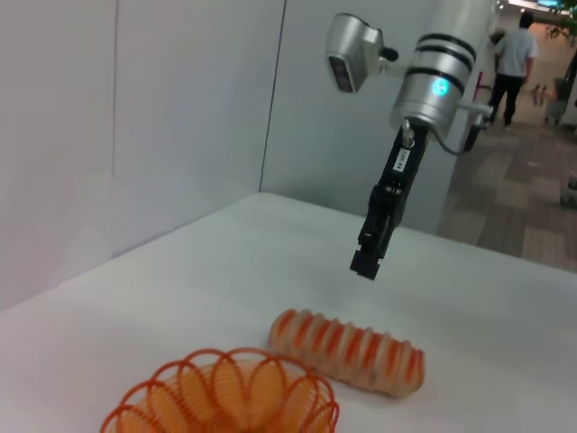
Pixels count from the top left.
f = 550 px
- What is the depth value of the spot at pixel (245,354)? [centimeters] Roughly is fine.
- Around 49 centimetres.
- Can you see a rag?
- no
